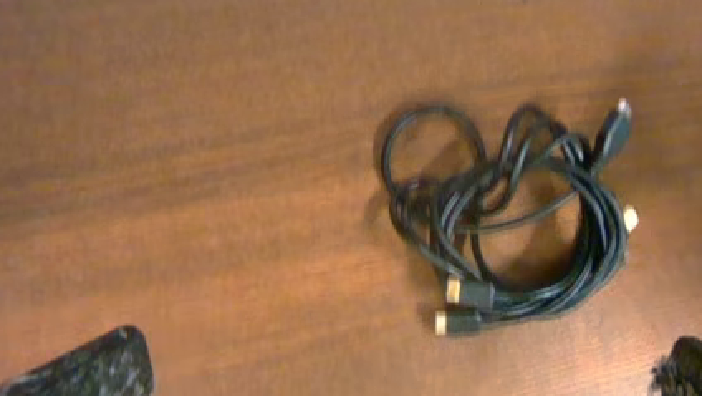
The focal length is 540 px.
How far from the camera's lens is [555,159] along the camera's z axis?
1.064 feet

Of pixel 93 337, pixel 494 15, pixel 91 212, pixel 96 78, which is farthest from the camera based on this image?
pixel 494 15

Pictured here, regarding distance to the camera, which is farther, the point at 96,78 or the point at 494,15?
the point at 494,15

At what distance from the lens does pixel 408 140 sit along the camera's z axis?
0.371 metres

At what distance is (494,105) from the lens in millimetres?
383

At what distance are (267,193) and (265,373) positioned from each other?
4.29 inches

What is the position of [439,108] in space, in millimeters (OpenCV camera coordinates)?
(64, -64, 377)

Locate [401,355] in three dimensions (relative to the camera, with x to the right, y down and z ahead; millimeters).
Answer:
(31, 94, 326)

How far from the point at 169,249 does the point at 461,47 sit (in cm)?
24.7

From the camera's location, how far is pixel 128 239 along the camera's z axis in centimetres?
34.1

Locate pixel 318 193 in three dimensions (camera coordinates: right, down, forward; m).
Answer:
(-0.020, -0.004, 0.356)

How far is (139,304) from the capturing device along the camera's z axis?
329mm

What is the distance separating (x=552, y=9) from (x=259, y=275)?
0.306 m

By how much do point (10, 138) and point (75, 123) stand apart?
37 mm

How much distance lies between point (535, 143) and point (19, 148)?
33.7 centimetres

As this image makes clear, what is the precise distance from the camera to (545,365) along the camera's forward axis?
0.327 meters

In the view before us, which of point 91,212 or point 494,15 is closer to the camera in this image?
point 91,212

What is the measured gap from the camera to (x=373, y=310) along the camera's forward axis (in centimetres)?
33.3

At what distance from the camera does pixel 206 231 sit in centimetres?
34.5

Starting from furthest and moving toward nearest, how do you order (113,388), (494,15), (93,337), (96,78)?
(494,15), (96,78), (93,337), (113,388)

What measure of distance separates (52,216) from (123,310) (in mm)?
73

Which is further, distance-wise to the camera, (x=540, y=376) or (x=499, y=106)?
(x=499, y=106)

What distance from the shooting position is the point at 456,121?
0.377 meters
